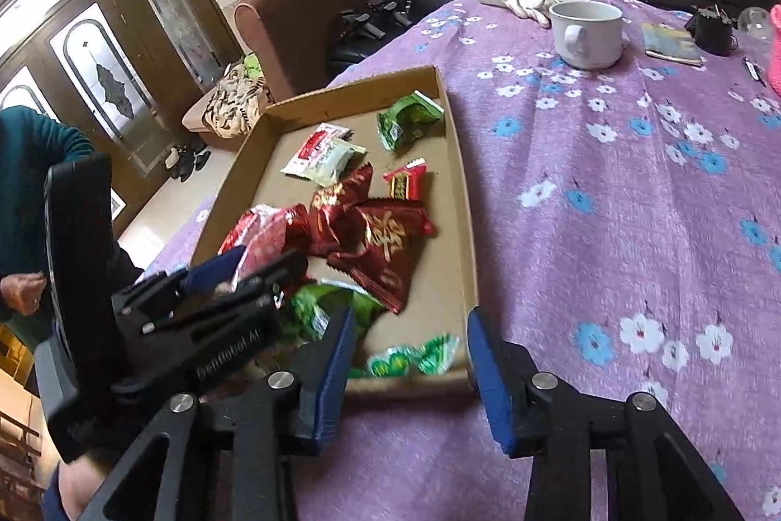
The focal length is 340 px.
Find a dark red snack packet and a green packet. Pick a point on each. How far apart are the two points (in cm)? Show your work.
Dark red snack packet: at (332, 228), depth ≈ 22.2 cm
Green packet: at (415, 112), depth ≈ 29.2 cm
Difference across the image ≈ 11.6 cm
Depth difference = 29.2 - 22.2 = 7.0 cm
Straight-line distance = √(difference across the image² + depth difference²) = √(11.6² + 7.0²) = 13.5 cm
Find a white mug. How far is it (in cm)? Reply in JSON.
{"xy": [586, 29], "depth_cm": 27.2}
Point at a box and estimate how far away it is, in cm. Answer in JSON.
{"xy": [443, 284], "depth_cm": 20.6}
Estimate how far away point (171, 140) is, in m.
2.472
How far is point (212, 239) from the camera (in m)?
0.258
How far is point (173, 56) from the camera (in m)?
2.227
